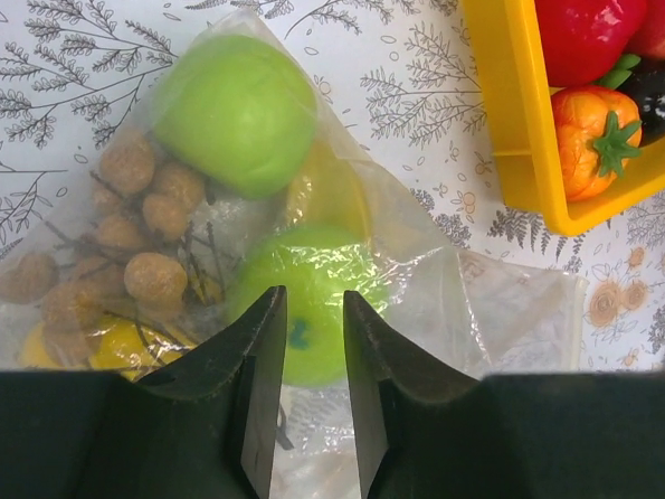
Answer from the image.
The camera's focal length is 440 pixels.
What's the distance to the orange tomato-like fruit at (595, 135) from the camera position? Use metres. 0.286 m
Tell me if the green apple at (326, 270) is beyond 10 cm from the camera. Yep
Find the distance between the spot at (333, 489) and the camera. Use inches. 13.1 in
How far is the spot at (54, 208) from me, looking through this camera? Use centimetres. 23.1 cm
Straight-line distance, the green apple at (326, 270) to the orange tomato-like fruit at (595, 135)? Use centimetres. 21.6 cm
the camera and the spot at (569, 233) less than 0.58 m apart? Yep
